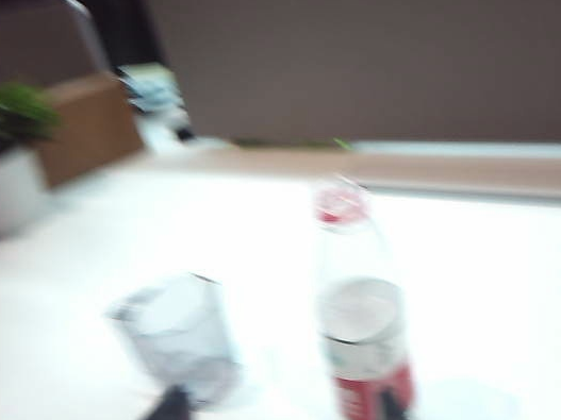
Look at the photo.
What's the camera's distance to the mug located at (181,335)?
39.7 centimetres

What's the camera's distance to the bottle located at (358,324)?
30.4 centimetres

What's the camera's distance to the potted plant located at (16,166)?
84.2 centimetres

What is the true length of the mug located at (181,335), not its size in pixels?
12.2 centimetres

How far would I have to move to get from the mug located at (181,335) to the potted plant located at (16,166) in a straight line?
64.0 centimetres

